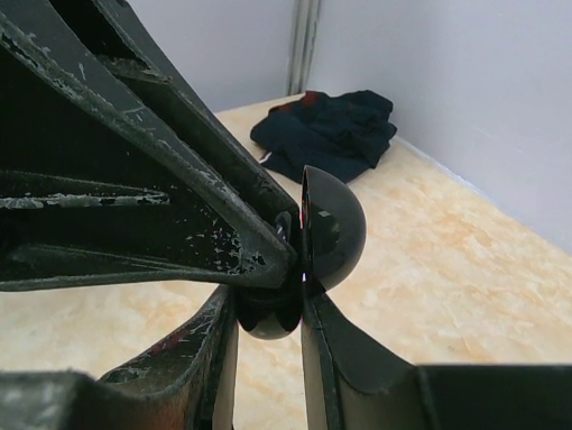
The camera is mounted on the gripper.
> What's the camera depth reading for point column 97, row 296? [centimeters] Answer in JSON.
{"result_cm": 44.6}
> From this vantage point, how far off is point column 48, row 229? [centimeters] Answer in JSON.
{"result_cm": 10.9}
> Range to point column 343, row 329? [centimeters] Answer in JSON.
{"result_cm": 9.9}
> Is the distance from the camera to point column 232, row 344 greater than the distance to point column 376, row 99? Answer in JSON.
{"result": false}
